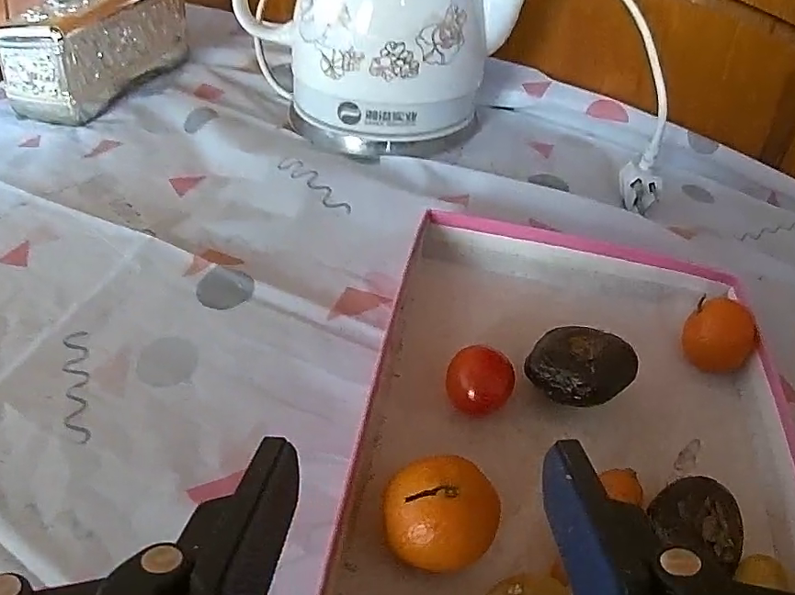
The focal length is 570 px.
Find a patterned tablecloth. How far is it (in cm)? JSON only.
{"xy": [54, 258], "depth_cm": 28.5}
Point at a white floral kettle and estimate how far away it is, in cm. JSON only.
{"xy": [390, 27], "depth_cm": 34.1}
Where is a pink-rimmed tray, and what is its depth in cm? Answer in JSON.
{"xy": [413, 265], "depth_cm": 27.3}
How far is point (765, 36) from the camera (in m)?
0.388
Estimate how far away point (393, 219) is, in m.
0.331
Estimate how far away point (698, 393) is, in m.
0.258
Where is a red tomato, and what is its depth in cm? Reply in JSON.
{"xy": [480, 380], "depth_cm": 22.5}
